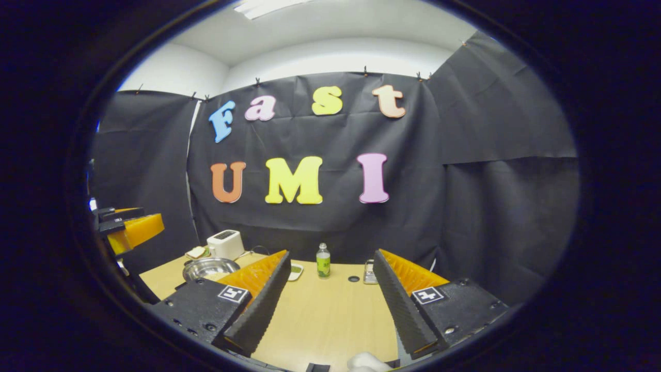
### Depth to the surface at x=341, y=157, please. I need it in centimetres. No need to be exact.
93 centimetres

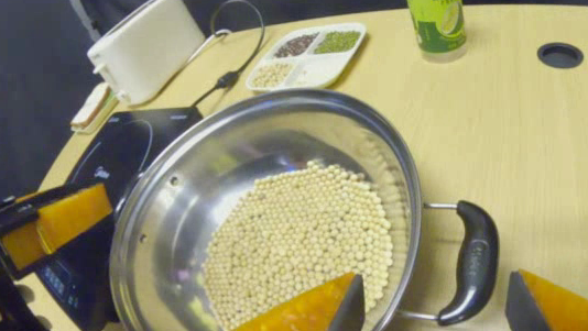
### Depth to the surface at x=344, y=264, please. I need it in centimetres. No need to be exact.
26 centimetres

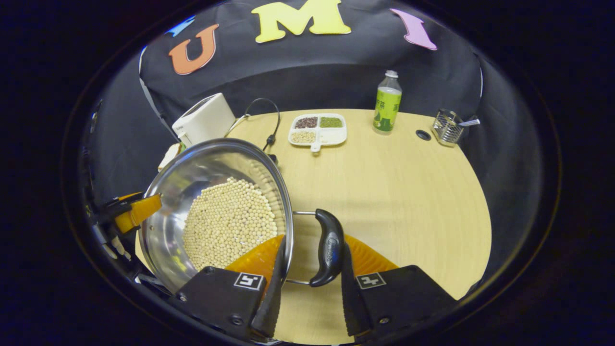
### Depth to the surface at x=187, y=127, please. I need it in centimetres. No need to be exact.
32 centimetres

